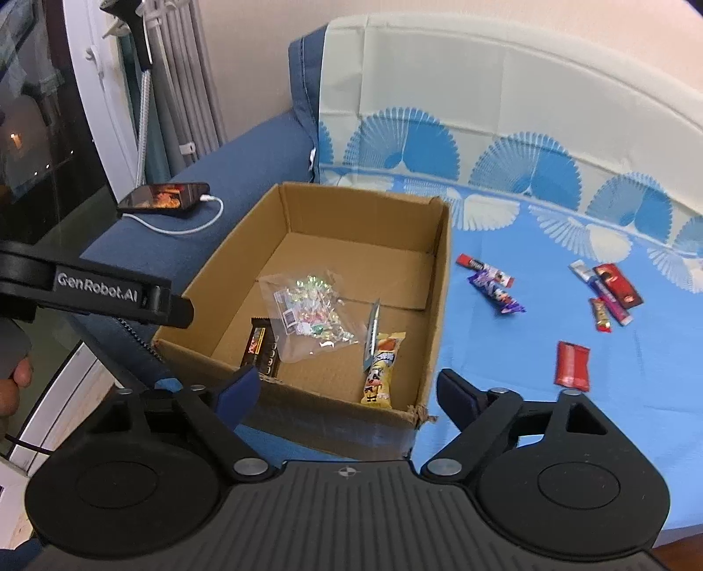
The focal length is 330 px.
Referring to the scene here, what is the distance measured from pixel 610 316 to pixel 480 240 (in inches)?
10.98

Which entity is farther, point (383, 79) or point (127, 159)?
point (127, 159)

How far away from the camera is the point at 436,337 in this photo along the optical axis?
0.28 meters

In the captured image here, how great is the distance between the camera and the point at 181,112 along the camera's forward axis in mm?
728

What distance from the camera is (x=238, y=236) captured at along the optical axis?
0.42 meters

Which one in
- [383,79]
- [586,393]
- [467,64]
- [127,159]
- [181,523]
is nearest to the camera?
[181,523]

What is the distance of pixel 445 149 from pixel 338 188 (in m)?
0.31

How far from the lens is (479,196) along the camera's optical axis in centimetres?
66.3

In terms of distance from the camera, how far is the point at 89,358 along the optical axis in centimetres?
86.9

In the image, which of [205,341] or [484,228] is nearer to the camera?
[205,341]

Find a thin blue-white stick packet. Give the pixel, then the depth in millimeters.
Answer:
(372, 334), 388 millimeters

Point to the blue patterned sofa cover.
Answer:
(505,351)

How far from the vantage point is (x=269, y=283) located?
1.489ft

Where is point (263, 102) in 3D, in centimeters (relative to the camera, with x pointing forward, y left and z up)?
(89.4, 27.4, 60.5)

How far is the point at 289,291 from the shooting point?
0.44 metres

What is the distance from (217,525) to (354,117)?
0.74 metres

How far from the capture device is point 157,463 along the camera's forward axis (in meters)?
0.05

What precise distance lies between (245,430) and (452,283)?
365 mm

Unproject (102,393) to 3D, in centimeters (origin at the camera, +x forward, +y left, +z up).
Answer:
(82.0, 81.5, -32.8)
